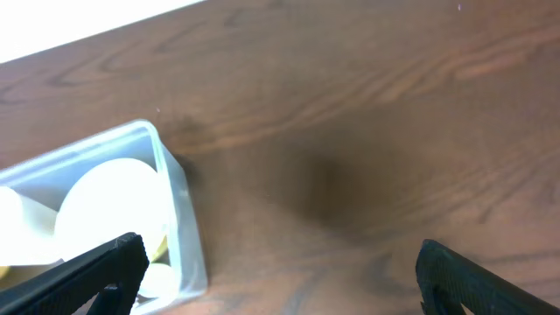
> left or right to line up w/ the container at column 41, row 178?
left
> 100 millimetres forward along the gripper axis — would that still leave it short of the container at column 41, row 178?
yes
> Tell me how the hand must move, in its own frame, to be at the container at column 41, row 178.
left 256 millimetres, then down 76 millimetres, then forward 193 millimetres
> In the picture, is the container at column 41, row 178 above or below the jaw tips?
above
